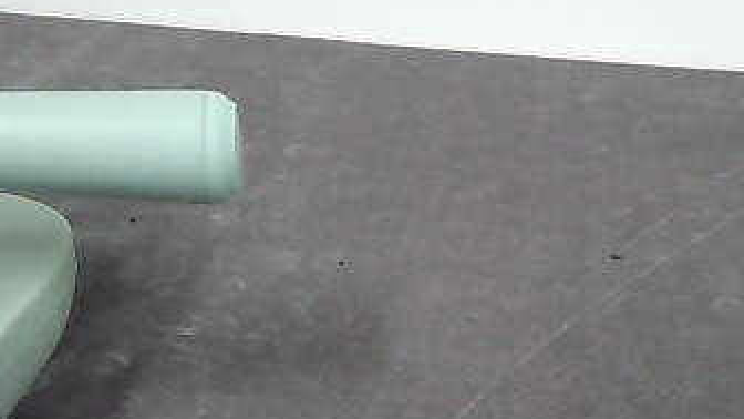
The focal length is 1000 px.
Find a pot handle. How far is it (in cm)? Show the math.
Position in the image: (89, 140)
Opposite edges: (85, 92), (85, 193)
Span in the image = 193 − 92 = 101 px
Real span ≈ 2.8 cm
Distance from the camera = focal length × real span ÷ span in the image = 1000 × 2.8 ÷ 101 = 27.7 cm
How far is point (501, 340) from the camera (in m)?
0.401
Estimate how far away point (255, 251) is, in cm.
44.8
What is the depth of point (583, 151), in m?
0.576
